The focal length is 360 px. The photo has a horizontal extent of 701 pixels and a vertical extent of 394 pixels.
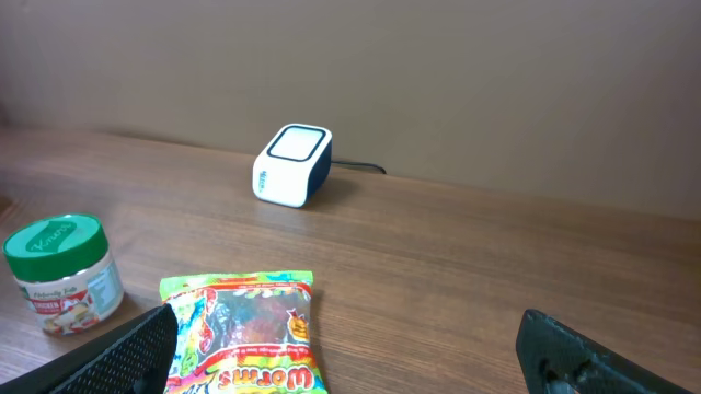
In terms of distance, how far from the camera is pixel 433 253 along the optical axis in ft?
1.41

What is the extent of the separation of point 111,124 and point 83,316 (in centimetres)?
60.1

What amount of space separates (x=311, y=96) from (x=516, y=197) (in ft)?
1.24

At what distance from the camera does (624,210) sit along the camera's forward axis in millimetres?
549

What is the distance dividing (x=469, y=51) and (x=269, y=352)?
0.47 metres

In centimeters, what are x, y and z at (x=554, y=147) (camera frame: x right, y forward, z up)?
(31.7, 53.9, 7.4)

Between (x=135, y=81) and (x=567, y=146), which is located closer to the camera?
(x=567, y=146)

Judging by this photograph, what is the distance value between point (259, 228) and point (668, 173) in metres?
0.59

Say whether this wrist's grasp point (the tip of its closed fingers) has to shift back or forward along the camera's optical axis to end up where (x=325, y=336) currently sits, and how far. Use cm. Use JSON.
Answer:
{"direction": "forward", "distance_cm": 21.7}

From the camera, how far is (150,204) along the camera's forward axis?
50.7 cm

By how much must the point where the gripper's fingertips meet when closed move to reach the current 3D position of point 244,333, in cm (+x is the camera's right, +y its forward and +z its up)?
(-7.7, 17.3, -6.9)

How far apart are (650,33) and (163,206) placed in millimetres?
684

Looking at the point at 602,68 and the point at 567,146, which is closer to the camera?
the point at 602,68

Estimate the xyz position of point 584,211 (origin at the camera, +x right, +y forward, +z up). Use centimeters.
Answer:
(36.3, 53.9, -2.5)

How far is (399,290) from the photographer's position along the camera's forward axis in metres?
0.37

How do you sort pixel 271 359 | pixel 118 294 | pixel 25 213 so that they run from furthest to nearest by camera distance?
pixel 25 213 → pixel 118 294 → pixel 271 359

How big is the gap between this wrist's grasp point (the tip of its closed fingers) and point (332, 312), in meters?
0.25

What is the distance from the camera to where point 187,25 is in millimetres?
611

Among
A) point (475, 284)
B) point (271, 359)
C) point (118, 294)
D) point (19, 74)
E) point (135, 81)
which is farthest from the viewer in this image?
point (19, 74)

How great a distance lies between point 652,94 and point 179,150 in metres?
0.78

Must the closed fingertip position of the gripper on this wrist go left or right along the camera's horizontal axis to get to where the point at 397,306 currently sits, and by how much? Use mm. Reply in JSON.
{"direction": "right", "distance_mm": 49}

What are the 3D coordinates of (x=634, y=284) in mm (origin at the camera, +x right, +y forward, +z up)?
(321, 393, -99)

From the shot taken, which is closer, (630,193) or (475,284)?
(475,284)

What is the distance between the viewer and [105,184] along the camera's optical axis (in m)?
0.56

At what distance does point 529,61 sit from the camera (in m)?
0.50

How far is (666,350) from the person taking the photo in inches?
12.35

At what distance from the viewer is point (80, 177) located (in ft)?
1.89
